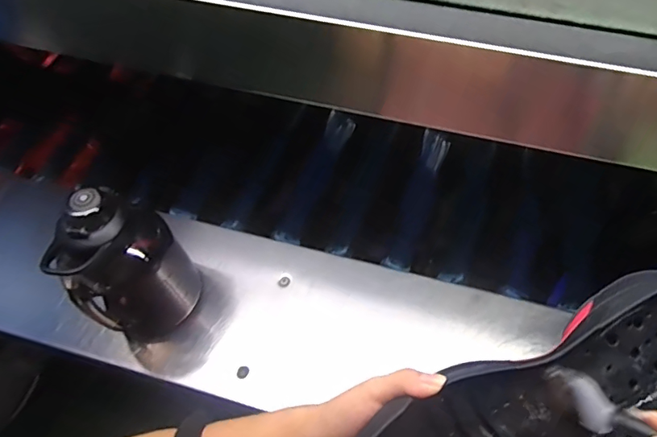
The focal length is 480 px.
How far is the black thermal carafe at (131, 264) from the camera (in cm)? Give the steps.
Opposite edges: (55, 227), (198, 305)
Actual span ≈ 20.4 cm
Span in the image = sqrt((198 - 55)^2 + (305 - 227)^2) = 163 px
Distance = focal length * actual span / span in the image = 480 * 20.4 / 163 = 60.1 cm
